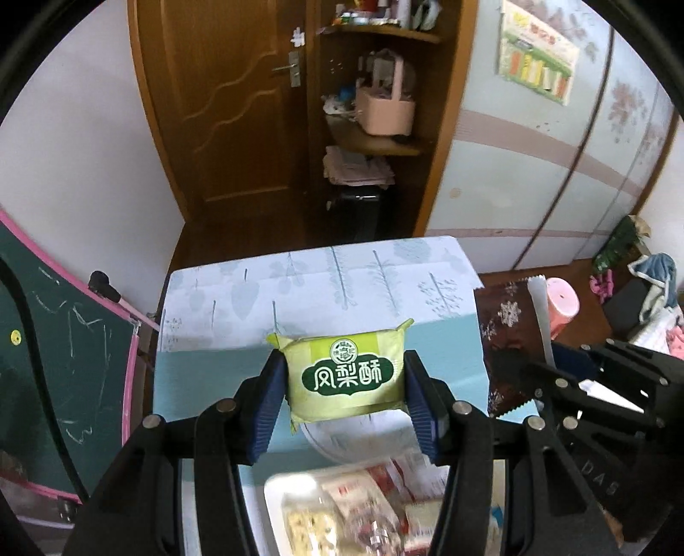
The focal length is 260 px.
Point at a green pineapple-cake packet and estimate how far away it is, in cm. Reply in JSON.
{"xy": [345, 375], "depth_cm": 10.4}
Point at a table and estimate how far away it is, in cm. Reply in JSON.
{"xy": [343, 282], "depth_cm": 49.5}
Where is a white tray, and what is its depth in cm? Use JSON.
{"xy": [274, 491], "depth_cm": 23.9}
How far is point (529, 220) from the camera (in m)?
1.04
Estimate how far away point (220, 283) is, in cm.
48.6
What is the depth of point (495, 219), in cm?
102.1
